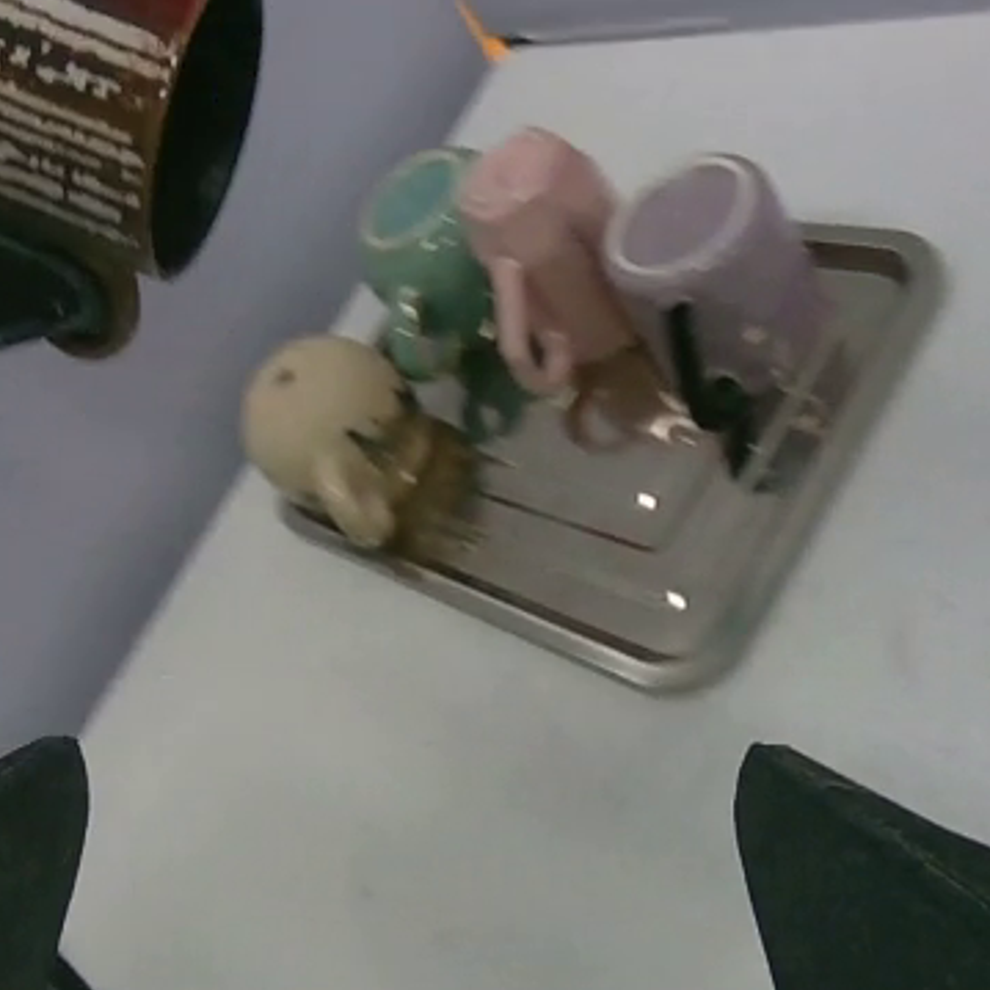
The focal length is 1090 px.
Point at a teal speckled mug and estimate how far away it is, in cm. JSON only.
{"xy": [423, 268], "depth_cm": 61.0}
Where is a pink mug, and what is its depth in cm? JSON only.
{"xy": [539, 205], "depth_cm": 53.3}
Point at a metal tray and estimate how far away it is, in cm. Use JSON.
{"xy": [619, 544], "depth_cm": 54.6}
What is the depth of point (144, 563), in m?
0.775
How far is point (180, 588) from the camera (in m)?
0.738
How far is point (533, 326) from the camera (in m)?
0.568
